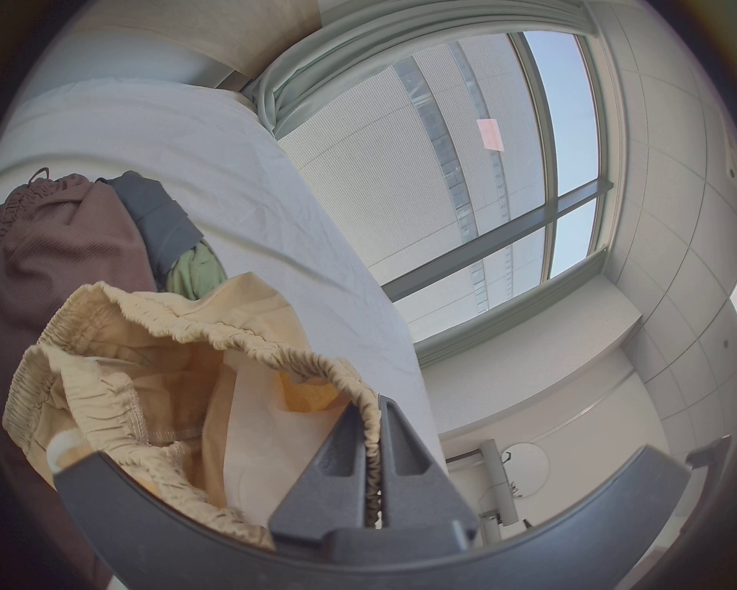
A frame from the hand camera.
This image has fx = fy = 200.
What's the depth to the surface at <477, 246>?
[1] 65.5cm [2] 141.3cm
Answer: 2
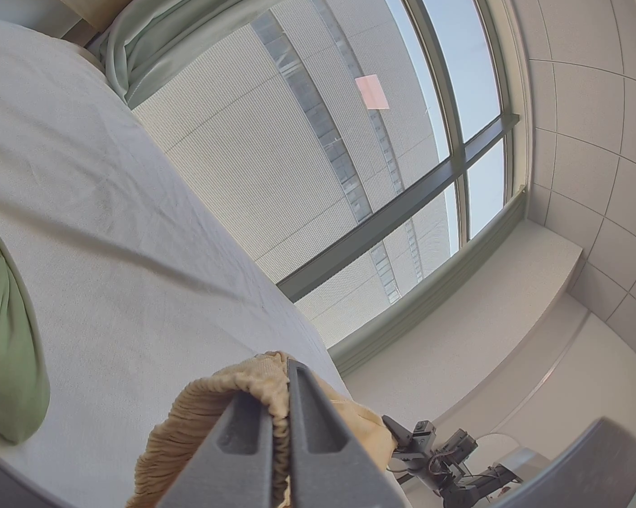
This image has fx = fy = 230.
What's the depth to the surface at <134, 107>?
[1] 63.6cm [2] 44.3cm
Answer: 1
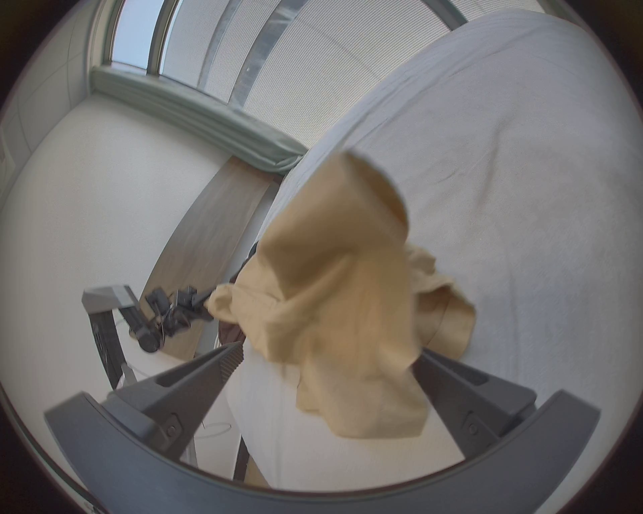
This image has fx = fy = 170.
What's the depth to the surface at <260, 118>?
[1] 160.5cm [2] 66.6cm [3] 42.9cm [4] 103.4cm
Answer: 4
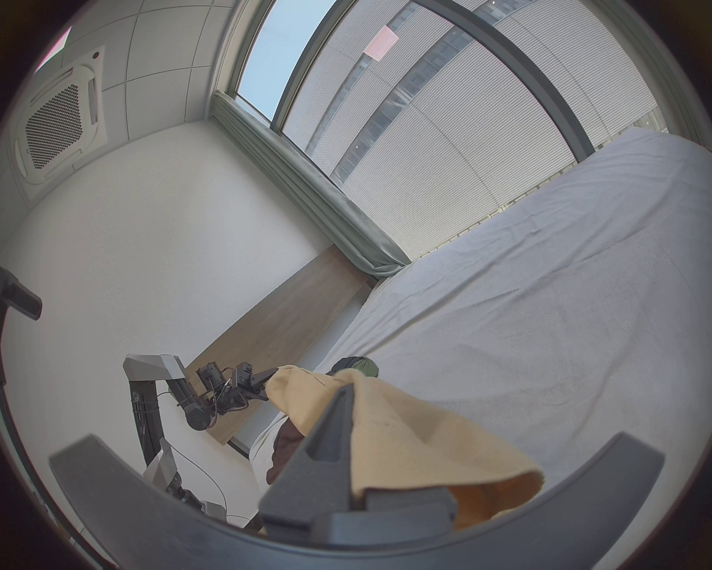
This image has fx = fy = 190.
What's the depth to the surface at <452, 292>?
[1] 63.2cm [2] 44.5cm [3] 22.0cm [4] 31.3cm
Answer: 1
